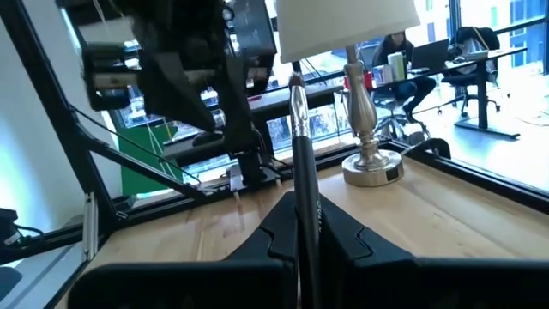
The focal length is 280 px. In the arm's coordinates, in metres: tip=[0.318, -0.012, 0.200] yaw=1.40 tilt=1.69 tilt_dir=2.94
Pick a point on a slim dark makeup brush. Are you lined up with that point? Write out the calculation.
Slim dark makeup brush: at (299, 163)
Spot straight below the gripper: (306, 202)
Offset right in the image: about 0.002 m
Offset up in the image: about -0.010 m, after correcting for the viewing angle (in raw pixels, the point is above the landing spot)
Image right, in the arm's axes = (cos(yaw), sin(yaw)) = (cos(1.40), sin(1.40)) = (0.170, 0.985)
Image up, in the arm's axes = (-sin(yaw), cos(yaw)) = (-0.985, 0.170)
Move = offset right * image right + offset up * image up = 0.002 * (0.170, 0.985) + (-0.010) * (-0.985, 0.170) = (0.010, 0.000) m
New position = tip + move = (0.318, -0.012) + (0.010, 0.000) = (0.328, -0.012) m
Distance to move = sqrt(0.010^2 + 0.000^2) = 0.010 m
Lined up (within 0.02 m)? 0.010 < 0.02, so yes
